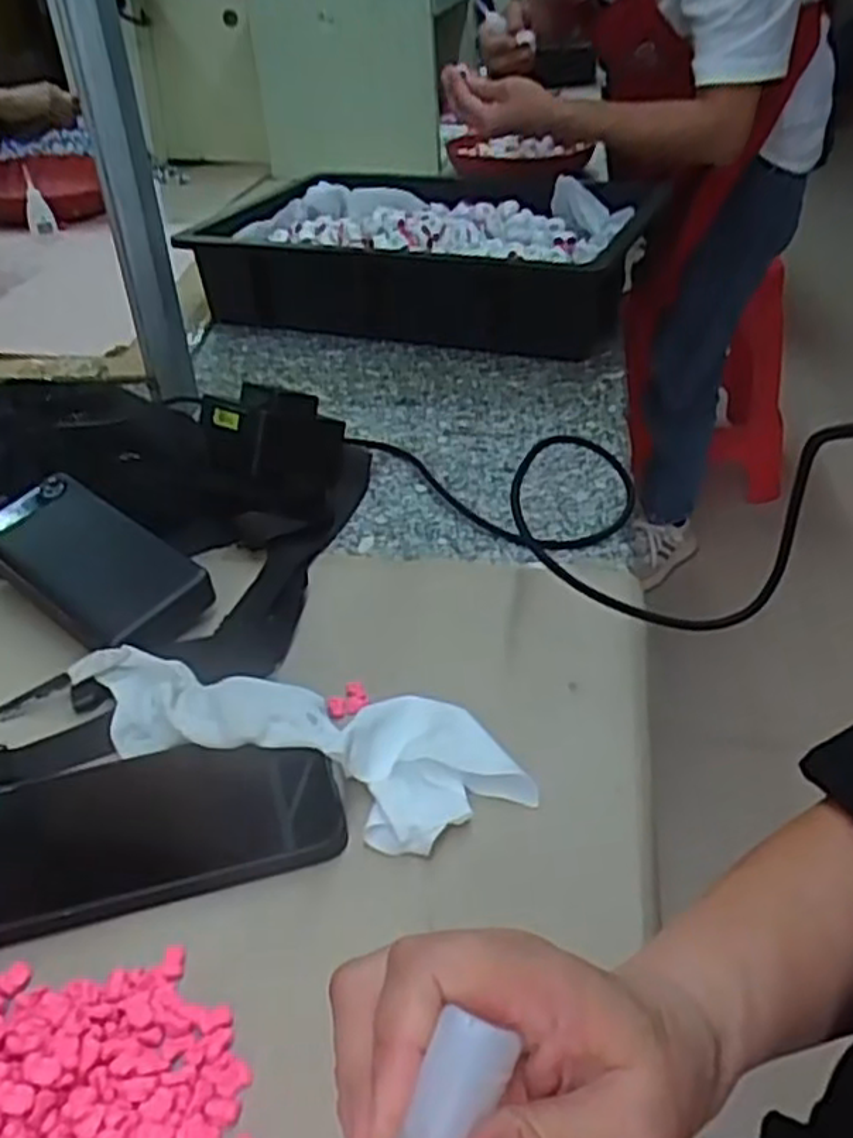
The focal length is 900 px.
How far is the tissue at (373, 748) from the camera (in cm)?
42.3
